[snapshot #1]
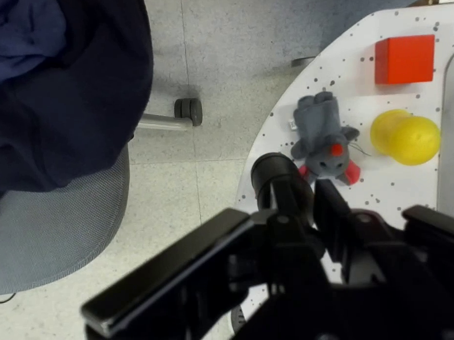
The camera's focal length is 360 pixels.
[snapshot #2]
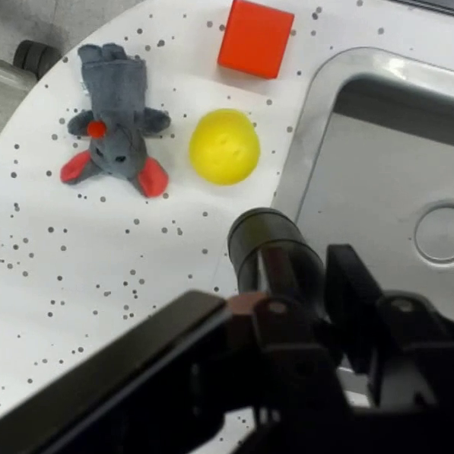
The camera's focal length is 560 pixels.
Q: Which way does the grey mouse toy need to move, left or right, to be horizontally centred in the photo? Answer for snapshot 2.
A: right
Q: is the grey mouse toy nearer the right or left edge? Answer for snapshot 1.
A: right
